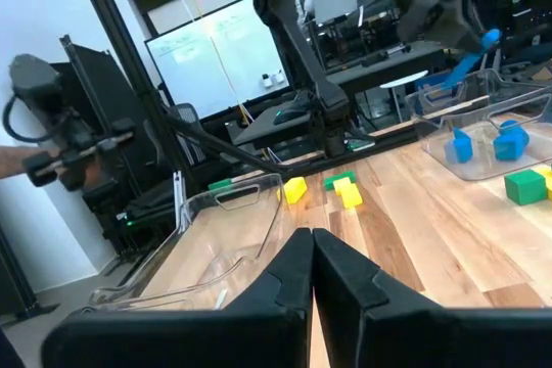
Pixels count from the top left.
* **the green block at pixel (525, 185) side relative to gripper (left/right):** Right
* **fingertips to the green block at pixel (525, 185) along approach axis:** 265 millimeters
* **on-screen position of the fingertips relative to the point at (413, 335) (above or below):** Above
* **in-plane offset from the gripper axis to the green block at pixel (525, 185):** Right by 271 millimeters, down by 81 millimeters
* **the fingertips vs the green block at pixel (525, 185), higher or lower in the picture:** Lower
